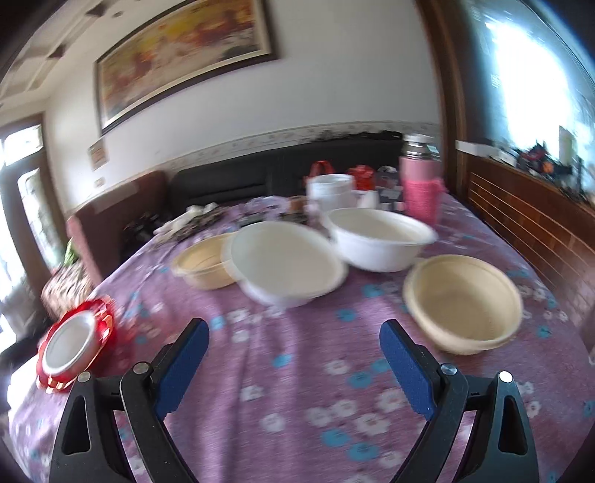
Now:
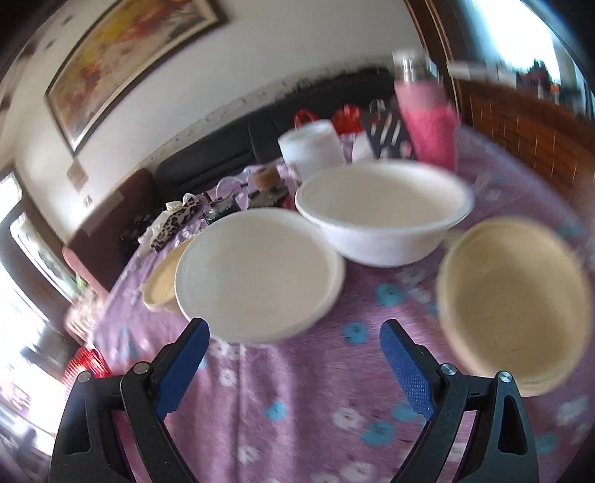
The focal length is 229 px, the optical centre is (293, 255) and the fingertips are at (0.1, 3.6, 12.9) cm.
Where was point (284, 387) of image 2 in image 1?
[289, 343]
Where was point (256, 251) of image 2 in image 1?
[285, 248]
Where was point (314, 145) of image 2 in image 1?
[335, 190]
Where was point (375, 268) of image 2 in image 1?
[367, 272]
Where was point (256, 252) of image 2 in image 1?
[285, 249]
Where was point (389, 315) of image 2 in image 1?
[372, 304]
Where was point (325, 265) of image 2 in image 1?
[331, 267]
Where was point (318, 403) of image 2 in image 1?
[315, 356]
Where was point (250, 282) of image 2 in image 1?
[278, 266]
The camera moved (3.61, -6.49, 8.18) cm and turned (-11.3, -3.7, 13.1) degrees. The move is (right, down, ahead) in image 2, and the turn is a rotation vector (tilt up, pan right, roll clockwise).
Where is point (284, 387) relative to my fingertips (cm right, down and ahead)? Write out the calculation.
Match in image 1: (289, 343)
Lens distortion: too large to triangulate
Depth: about 16.9 cm
Right of the camera: about -0.8 cm
Down from the camera: about 11.0 cm
Offset = (right, down, depth) - fingertips = (-0.8, 11.0, 16.9) - (0.1, 3.6, 12.9) = (-0.9, 7.4, 4.0) cm
Between the fingers? no
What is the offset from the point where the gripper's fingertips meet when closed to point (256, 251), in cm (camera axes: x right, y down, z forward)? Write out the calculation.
Match in image 1: (285, 248)
Lens distortion: small
Without the rotation = (285, 248) rotated by (11.3, 3.7, -13.1) degrees = (293, 203)
Shift in y = 203 - 251 = -48 px
Pixels from centre = 203 - 255 = -52 px
Depth = (focal length * move down - pixels from centre * move ahead) / shift = (229 * (-6.49) - (-52) * 8.18) / (-48) = (-1486.21 - (-425.36)) / (-48) = -1060.85 / (-48) = 22.1 cm
Right of the camera = (x - centre x) * depth / focal length = (256 - 293) * 22.1 / 229 = -3.6 cm
Down from the camera = (y - centre y) * depth / focal length = (251 - 255) * 22.1 / 229 = -0.4 cm
Offset = (right, down, depth) - fingertips = (-3.6, -0.4, 22.1) - (0.1, 3.6, 12.9) = (-3.7, -4.0, 9.2) cm
Between the fingers? no
